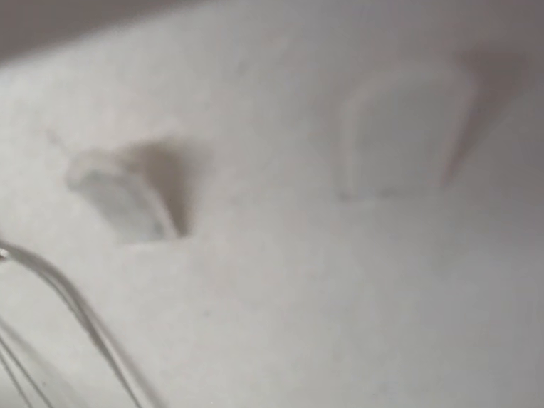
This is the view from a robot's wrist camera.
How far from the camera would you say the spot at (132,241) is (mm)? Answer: Roughly 58mm.
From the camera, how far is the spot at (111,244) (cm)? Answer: 5.9cm from the camera.
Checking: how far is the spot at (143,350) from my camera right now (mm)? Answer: The depth is 77mm.
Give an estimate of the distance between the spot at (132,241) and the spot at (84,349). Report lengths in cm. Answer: Straight line: 3.2cm.
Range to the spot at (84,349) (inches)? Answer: Roughly 3.1in from the viewpoint.
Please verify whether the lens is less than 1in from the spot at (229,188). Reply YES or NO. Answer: NO
